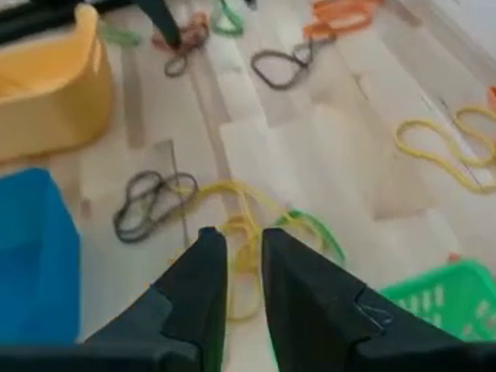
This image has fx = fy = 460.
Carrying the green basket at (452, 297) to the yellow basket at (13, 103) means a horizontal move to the left in the frame.
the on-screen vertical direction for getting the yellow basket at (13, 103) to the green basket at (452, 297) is down
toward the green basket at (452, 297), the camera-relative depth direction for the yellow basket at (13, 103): closer
